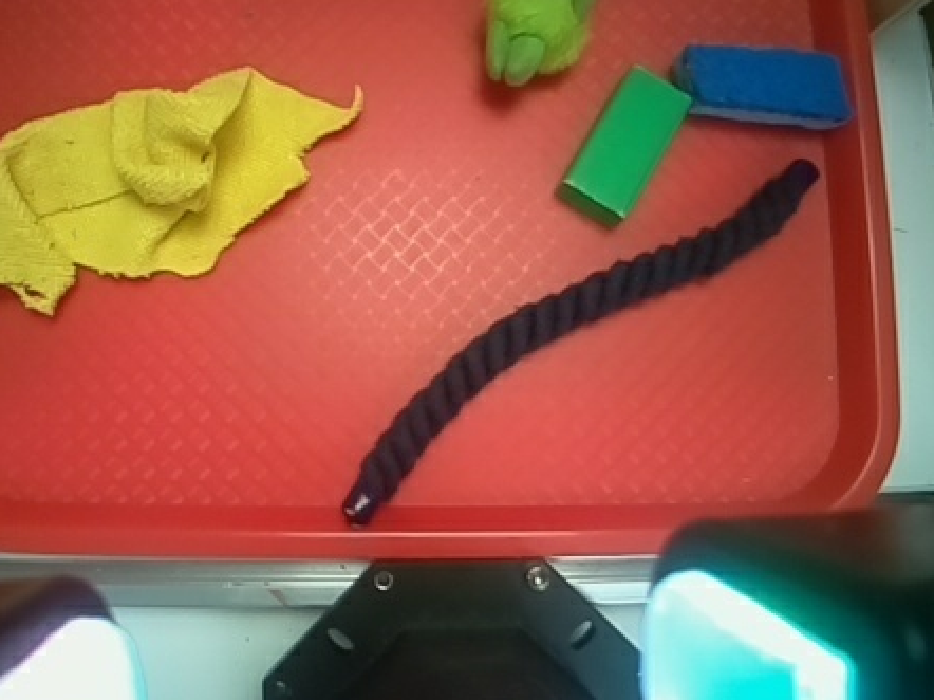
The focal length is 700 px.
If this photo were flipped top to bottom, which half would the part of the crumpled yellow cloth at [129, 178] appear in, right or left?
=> left
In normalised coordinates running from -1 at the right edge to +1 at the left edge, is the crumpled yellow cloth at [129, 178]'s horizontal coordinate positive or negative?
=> positive
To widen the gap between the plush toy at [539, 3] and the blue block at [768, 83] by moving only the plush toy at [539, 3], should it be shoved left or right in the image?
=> left
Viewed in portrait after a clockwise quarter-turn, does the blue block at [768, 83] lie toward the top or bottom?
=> bottom
